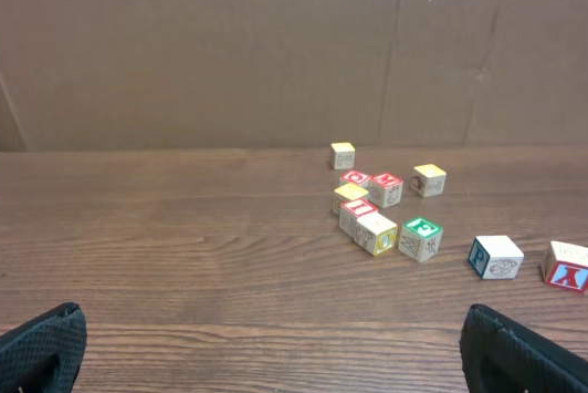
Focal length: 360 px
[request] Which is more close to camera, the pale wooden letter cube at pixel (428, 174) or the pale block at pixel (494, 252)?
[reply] The pale block, I think.
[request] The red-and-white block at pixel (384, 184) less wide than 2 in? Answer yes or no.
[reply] yes
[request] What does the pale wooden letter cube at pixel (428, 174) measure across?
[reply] Approximately 1.5 in.
